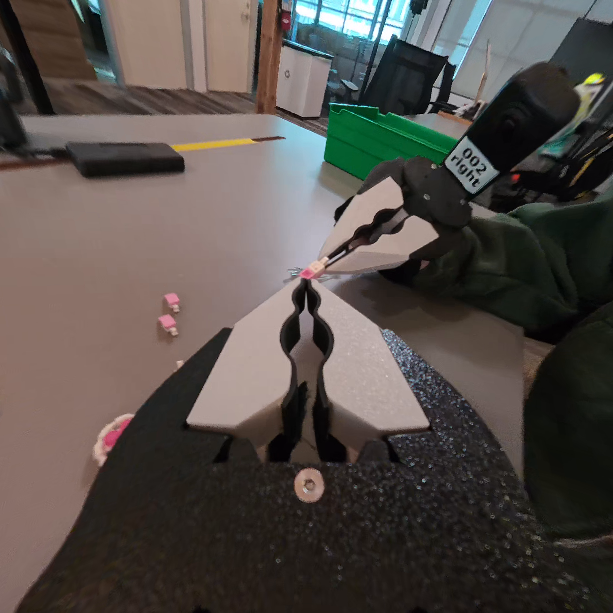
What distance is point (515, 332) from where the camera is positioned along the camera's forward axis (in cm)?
30.2

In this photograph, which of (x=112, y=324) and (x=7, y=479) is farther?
(x=112, y=324)

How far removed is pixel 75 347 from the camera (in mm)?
177

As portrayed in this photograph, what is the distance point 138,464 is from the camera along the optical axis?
56 mm

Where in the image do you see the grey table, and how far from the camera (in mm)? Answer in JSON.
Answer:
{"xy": [132, 248], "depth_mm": 256}

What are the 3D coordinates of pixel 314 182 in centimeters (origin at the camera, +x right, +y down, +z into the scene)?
(1.5, -23.5, 48.8)

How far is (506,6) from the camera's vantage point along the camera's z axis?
14.935ft

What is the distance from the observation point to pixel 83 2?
2.787 m

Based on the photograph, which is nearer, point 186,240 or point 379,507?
point 379,507

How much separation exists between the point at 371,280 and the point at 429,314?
75 millimetres

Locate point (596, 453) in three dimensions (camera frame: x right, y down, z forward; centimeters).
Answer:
(23.8, 12.0, 21.1)

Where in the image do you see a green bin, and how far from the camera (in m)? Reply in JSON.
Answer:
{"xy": [381, 142], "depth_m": 0.488}

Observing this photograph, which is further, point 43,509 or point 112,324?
point 112,324

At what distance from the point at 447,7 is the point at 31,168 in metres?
7.735

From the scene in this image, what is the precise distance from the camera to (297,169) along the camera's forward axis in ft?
1.691

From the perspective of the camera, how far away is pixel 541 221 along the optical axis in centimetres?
30.6

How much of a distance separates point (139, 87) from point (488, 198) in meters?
4.262

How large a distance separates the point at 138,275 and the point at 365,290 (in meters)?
0.229

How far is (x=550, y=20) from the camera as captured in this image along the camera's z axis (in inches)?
172.44
